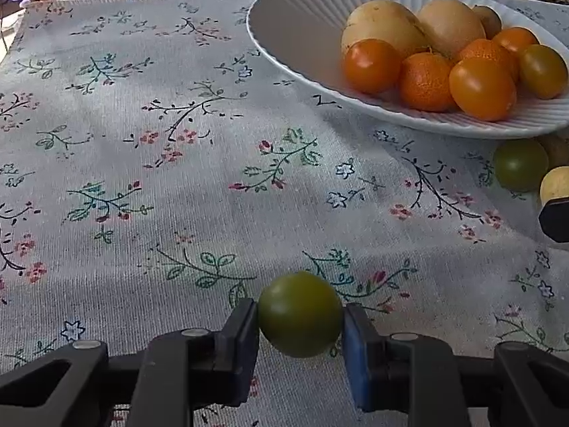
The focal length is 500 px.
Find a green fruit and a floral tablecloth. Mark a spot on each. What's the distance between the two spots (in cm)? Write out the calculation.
Green fruit: pixel (299, 313), depth ≈ 11.7 cm
Floral tablecloth: pixel (153, 168), depth ≈ 18.1 cm
Offset in the image plane ≈ 6.6 cm
Depth offset = 18.1 − 11.7 = 6.4 cm
Total distance = √(offset in the image plane² + depth offset²) = √(6.6² + 6.4²) = 9.2 cm
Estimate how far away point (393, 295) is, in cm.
14.9
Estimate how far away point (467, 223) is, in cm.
17.3
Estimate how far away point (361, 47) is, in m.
0.20
